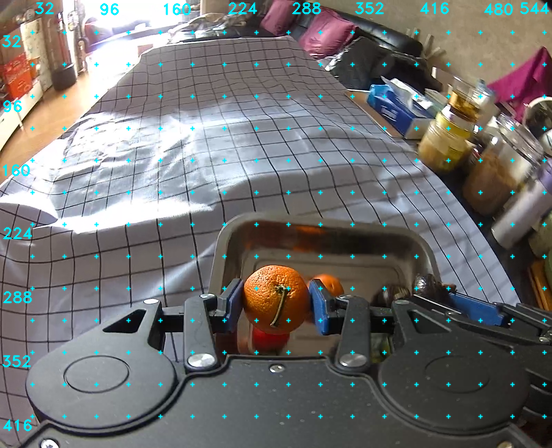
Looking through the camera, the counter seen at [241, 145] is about 38 cm away.
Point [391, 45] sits 130 cm from the camera.
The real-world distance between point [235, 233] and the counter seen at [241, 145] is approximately 18 cm.
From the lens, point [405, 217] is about 34 cm away.
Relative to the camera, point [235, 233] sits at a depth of 26 cm.
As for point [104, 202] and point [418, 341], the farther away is point [104, 202].
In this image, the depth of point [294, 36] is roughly 225 cm.
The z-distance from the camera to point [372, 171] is 39 cm.
